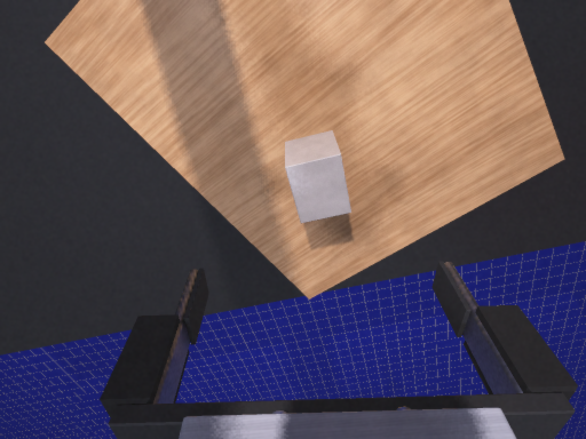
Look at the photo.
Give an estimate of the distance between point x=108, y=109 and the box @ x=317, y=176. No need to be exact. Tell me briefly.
Around 23 cm.
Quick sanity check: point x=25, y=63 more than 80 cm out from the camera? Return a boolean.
False
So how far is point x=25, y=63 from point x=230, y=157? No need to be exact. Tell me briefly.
~22 cm
